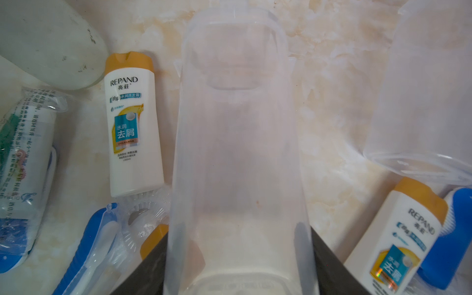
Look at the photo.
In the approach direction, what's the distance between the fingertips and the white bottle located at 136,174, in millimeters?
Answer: 41 mm
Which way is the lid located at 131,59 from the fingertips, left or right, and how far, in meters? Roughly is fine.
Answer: left by 0.09 m
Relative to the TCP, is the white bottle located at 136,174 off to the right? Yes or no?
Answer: no
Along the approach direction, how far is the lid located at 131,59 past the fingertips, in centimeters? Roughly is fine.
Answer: 10 cm
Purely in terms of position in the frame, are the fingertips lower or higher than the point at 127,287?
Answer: higher
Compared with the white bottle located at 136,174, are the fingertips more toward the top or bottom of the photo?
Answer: bottom
